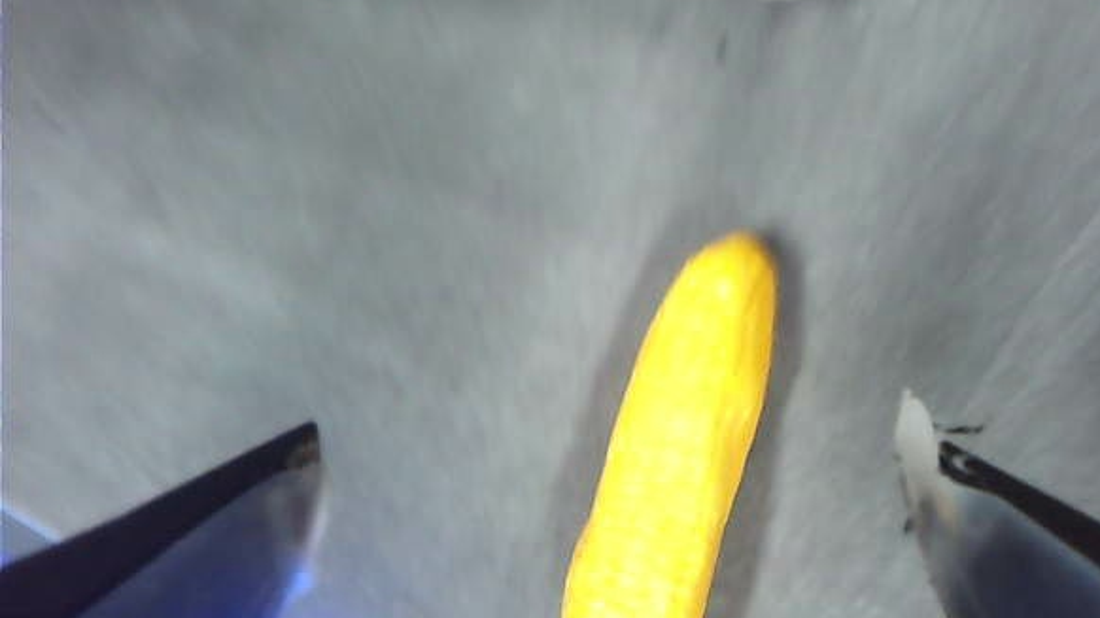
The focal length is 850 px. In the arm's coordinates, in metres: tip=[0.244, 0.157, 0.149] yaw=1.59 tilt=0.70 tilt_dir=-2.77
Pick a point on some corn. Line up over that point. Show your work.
Corn: pixel (681, 458)
Going straight down, the gripper lands at: (726, 483)
Offset right in the image ≈ -0.011 m
Offset up in the image ≈ 0.007 m
Image right, in the arm's axes = (cos(yaw), sin(yaw)) = (cos(1.59), sin(1.59)) = (-0.019, 1.000)
Image up, in the arm's axes = (-sin(yaw), cos(yaw)) = (-1.000, -0.019)
Move = offset right × image right + offset up × image up = -0.011 × (-0.019, 1.000) + 0.007 × (-1.000, -0.019) = (-0.007, -0.011) m
New position = tip + move = (0.244, 0.157) + (-0.007, -0.011) = (0.237, 0.146) m
Distance to move = √((-0.007)² + (-0.011)²) = 0.013 m
Lined up to begin with (within 0.02 m)? 0.013 < 0.02, so yes
